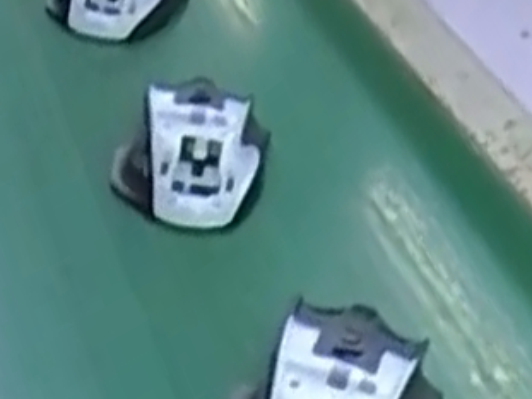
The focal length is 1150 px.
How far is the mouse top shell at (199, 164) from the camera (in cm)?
58.9
